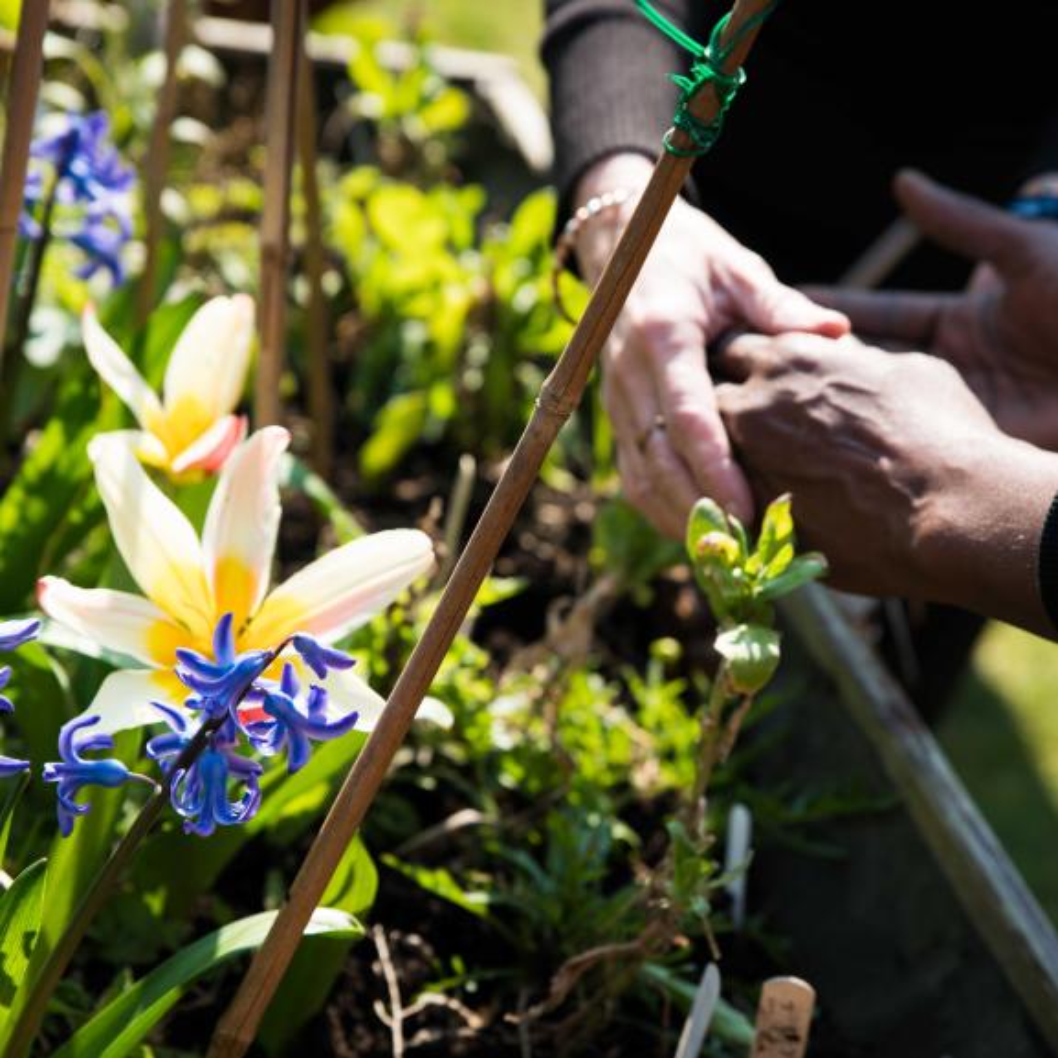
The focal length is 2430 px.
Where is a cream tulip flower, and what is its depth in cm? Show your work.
Pixel: (220, 584)
Edges: (41, 587), (429, 569)
Size in the image = √((429 − 41)² + (587 − 569)²) = 388 px
Real size ≈ 10.7 cm
Depth = focal length × real size / size in the image = 2430 × 10.7 / 388 = 67.0 cm
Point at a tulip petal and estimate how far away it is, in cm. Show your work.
Pixel: (153, 536)
Edges: (99, 435), (208, 640)
Size in the image = √((208 − 99)² + (640 − 435)²) = 232 px
Real size ≈ 6.4 cm
Depth = focal length × real size / size in the image = 2430 × 6.4 / 232 = 67.0 cm
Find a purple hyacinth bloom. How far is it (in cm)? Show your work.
Pixel: (83, 191)
Edges: (66, 116), (116, 283)
Size in the image = √((116 − 66)² + (283 − 116)²) = 174 px
Real size ≈ 6.5 cm
Depth = focal length × real size / size in the image = 2430 × 6.5 / 174 = 90.8 cm
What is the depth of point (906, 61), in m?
1.087
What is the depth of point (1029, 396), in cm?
93.0
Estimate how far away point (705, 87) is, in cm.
61.4
